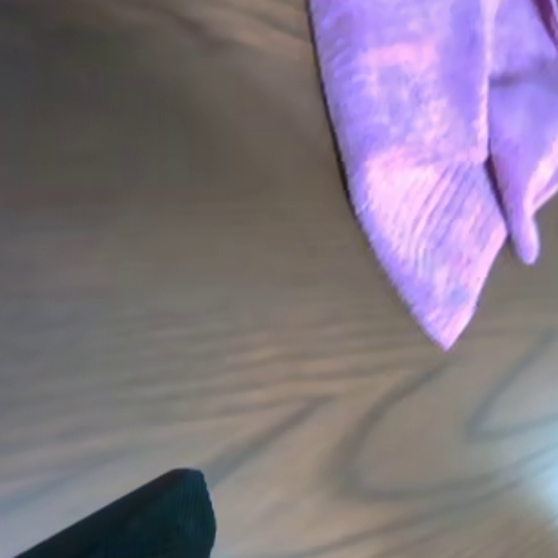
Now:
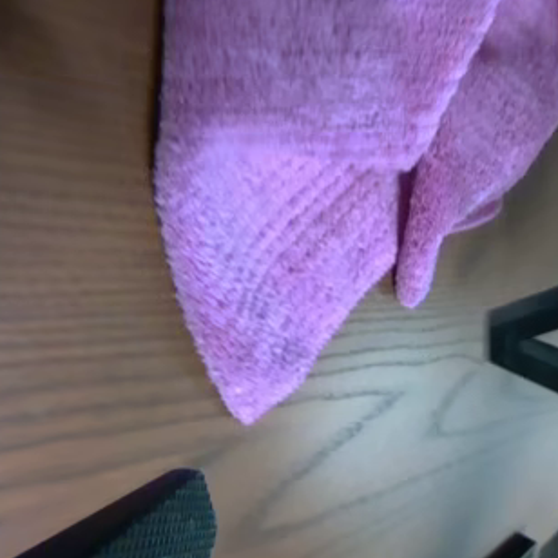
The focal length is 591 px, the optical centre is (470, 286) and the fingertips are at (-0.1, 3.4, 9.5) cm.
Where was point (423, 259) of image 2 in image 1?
[522, 221]
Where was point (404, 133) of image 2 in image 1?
[469, 134]
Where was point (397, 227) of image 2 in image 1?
[498, 205]
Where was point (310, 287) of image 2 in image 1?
[455, 254]
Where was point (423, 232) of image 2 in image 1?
[514, 201]
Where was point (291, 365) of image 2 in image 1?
[460, 304]
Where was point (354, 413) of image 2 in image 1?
[523, 346]
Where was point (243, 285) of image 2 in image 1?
[414, 253]
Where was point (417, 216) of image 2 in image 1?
[506, 191]
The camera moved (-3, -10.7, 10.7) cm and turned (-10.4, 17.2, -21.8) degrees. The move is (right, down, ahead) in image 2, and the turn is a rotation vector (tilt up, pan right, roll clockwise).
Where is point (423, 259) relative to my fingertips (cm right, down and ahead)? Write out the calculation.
In image 1: (522, 221)
Lens distortion: small
Without the rotation = (522, 221) rotated by (10.4, -17.2, 21.8) degrees = (388, 100)
Shift in y = 100 - 259 = -159 px
Pixels from centre = 100 - 286 = -186 px
Depth = (focal length * move down - pixels from centre * move ahead) / shift = (591 * (-10.7) - (-186) * 10.7) / (-159) = (-6323.7 - (-1990.2)) / (-159) = -4333.5 / (-159) = 27.3 cm
Right of the camera = (x - centre x) * depth / focal length = (423 - 470) * 27.3 / 591 = -2.2 cm
Down from the camera = (y - centre y) * depth / focal length = (259 - 286) * 27.3 / 591 = -1.2 cm
From the fingertips = (right, down, depth) - fingertips = (-2.2, -1.2, 27.3) - (-0.1, 3.4, 9.5) = (-2.1, -4.6, 17.8) cm
Would the fingertips close on that exact spot? no
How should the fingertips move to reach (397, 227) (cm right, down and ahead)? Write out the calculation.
In image 1: (498, 205)
Lens distortion: small
Without the rotation = (498, 205) rotated by (10.4, -17.2, 21.8) degrees = (371, 73)
Shift in y = 73 - 227 = -154 px
Pixels from centre = 73 - 286 = -213 px
Depth = (focal length * move down - pixels from centre * move ahead) / shift = (591 * (-10.7) - (-213) * 10.7) / (-154) = (-6323.7 - (-2279.1)) / (-154) = -4044.6 / (-154) = 26.3 cm
Right of the camera = (x - centre x) * depth / focal length = (397 - 470) * 26.3 / 591 = -3.2 cm
Down from the camera = (y - centre y) * depth / focal length = (227 - 286) * 26.3 / 591 = -2.6 cm
From the fingertips = (right, down, depth) - fingertips = (-3.2, -2.6, 26.3) - (-0.1, 3.4, 9.5) = (-3.1, -6.0, 16.8) cm
Would the fingertips close on that exact spot? no
